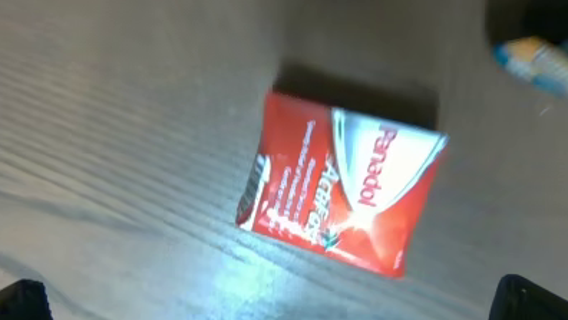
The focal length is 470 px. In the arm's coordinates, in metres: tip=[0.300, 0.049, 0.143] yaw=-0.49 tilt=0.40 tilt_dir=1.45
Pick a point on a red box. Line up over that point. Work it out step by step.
Red box: at (343, 172)
Spot straight below the gripper: (295, 188)
Gap right in the picture ≈ 0.022 m
Gap up in the picture ≈ 0.008 m
Picture right, in the arm's axes = (cos(yaw), sin(yaw)) = (cos(-0.49), sin(-0.49)) = (0.882, -0.471)
Picture up, in the arm's axes = (-sin(yaw), cos(yaw)) = (0.471, 0.882)
Move = gap right * picture right + gap up * picture up = 0.022 * (0.882, -0.471) + 0.008 * (0.471, 0.882) = (0.023, -0.003) m
New position = tip + move = (0.300, 0.049) + (0.023, -0.003) = (0.323, 0.046) m
Length of the move = sqrt(0.023^2 + (-0.003)^2) = 0.023 m
Lined up already (within 0.02 m)? 0.023 >= 0.02, so no
